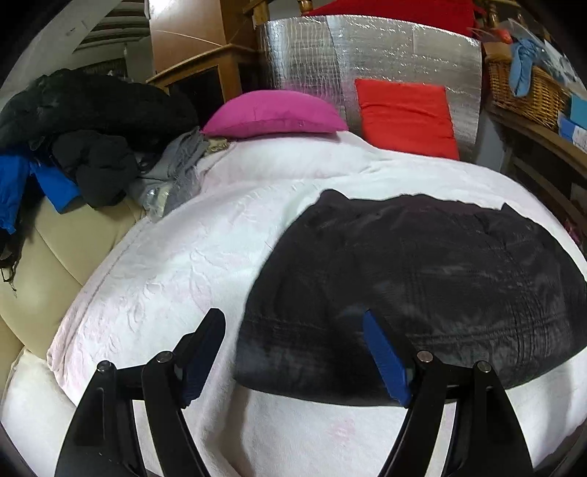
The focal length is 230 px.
What depth would a depth sensor at the camera report for the pink cushion at <275, 113>? -> ~20.4 inches
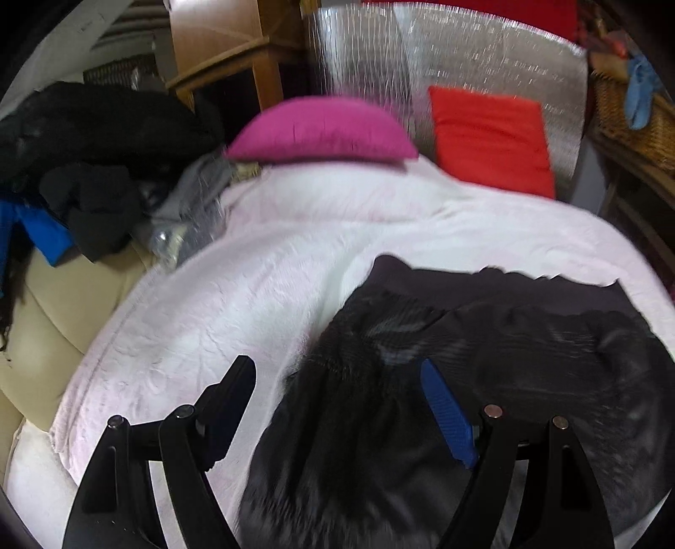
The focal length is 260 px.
What depth would a depth sensor at the camera report for the white-pink blanket at <253, 275>? -> ~14.1 inches
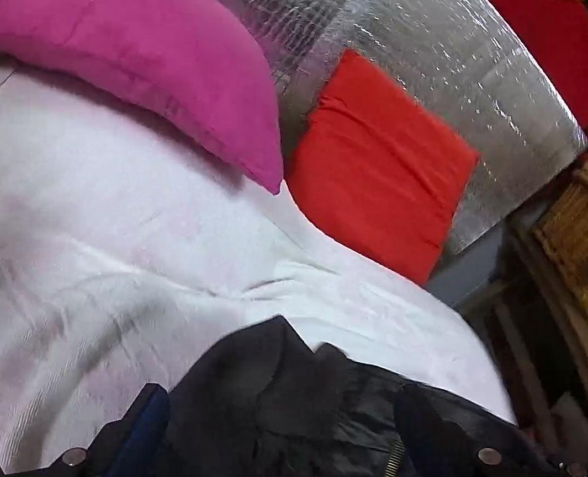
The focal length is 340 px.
What depth would a depth sensor at the camera report for the white bedspread at <60, 261>? -> ~9.6 inches
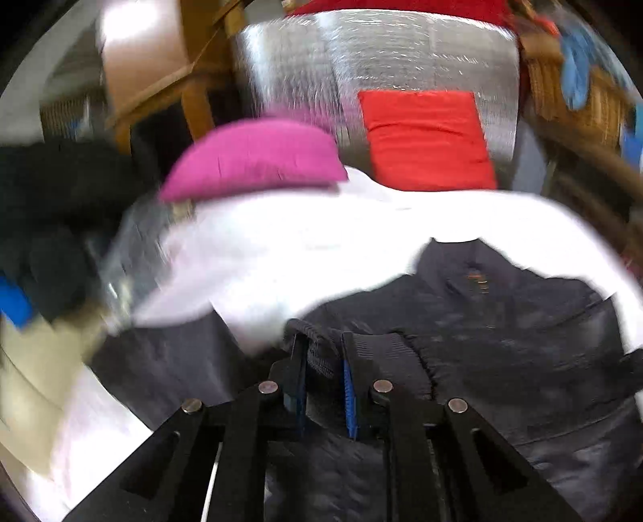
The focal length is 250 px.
What depth would a depth sensor at the camera report for the red pillow at <425, 140>? -> ~23.0 inches
